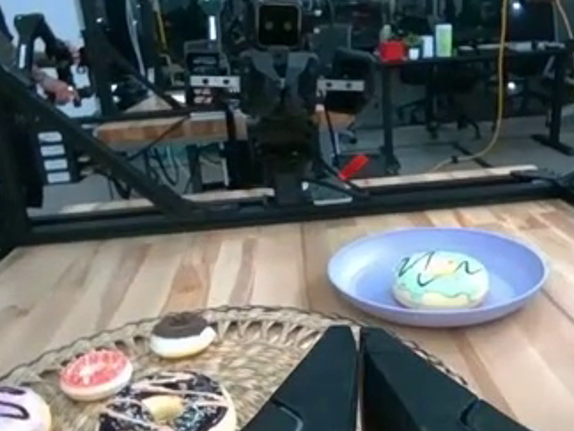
### If I poke the right side of the brown-iced sprinkled donut at (x=165, y=423), as seen in the image, does it move closer to the green-iced donut at (x=442, y=277)?
no

### Which direction should the green-iced donut at (x=442, y=277) be pushed, toward the camera or away from the camera, so it ends up the same distance from the lens as the brown-iced sprinkled donut at (x=165, y=423)?
toward the camera

### Which horizontal direction in the camera image points from the green-iced donut at (x=442, y=277) toward the brown-iced sprinkled donut at (x=165, y=423): left or right?
left

